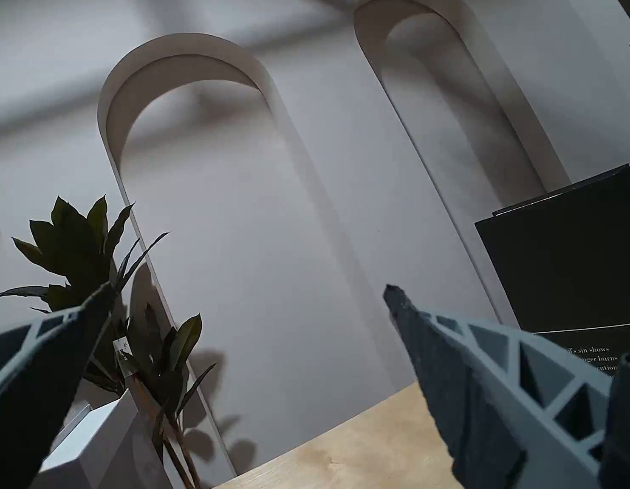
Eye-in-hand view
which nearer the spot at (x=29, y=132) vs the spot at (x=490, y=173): spot at (x=29, y=132)
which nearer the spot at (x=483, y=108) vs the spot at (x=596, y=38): spot at (x=483, y=108)
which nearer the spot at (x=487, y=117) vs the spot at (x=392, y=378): spot at (x=392, y=378)
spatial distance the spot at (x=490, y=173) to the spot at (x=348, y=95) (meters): 0.93
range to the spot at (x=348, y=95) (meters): 1.88
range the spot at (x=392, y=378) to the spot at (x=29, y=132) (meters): 1.89
